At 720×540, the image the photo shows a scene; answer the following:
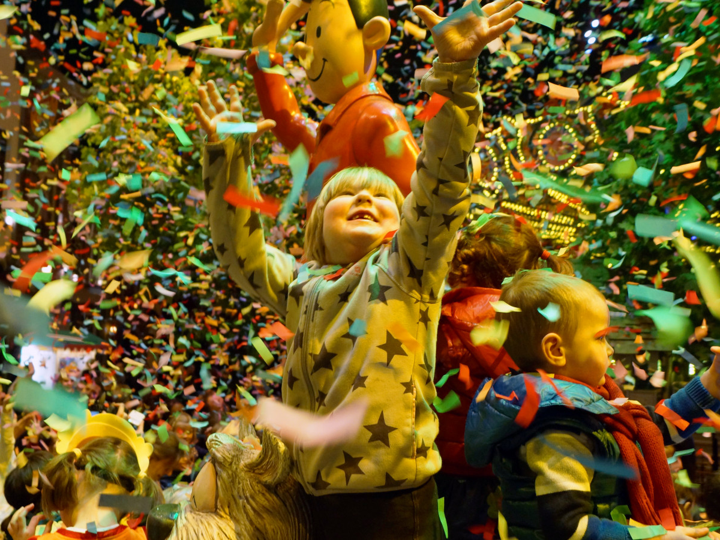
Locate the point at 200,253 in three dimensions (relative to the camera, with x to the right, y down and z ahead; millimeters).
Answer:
(-1892, -196, 8496)

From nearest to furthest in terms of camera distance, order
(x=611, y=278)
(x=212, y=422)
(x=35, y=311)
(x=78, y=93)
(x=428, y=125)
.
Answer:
(x=428, y=125), (x=35, y=311), (x=212, y=422), (x=611, y=278), (x=78, y=93)

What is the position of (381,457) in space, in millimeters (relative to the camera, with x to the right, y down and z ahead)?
(52, 452, 1743)

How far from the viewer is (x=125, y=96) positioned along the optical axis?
32.5ft

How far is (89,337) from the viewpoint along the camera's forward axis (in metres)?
3.48

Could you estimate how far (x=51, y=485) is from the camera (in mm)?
2861

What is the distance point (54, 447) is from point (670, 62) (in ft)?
20.5

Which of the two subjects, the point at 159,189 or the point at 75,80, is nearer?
the point at 159,189

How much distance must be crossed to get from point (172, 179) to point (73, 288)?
614 centimetres

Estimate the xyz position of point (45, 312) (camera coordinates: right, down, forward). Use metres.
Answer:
(-1.39, 0.19, 3.15)

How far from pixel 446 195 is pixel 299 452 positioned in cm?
76

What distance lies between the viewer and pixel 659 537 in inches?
63.3

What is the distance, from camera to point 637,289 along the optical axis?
2.41m

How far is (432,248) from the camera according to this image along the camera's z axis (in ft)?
5.68

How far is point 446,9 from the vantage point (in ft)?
21.6

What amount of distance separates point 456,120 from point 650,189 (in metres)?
6.51

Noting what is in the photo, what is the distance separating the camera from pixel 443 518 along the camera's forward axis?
2146 mm

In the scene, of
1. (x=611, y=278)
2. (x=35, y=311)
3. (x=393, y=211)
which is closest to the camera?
(x=393, y=211)

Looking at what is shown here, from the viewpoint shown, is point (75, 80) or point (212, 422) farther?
point (75, 80)

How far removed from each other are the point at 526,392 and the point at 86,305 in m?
5.29

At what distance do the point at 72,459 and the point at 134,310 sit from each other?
5568mm

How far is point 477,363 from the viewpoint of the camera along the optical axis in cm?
226

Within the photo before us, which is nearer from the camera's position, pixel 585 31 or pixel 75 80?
pixel 585 31
